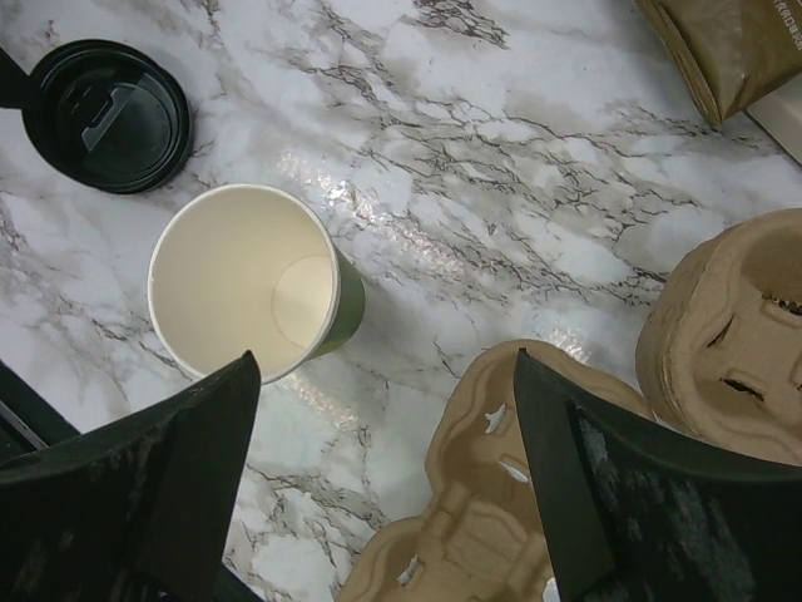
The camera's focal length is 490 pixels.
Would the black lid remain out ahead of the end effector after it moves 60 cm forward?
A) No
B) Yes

A) No

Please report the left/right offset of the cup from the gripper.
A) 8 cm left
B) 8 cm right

A) 8 cm left

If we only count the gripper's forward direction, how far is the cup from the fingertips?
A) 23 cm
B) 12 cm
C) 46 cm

B) 12 cm

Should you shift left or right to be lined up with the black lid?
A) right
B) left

B) left

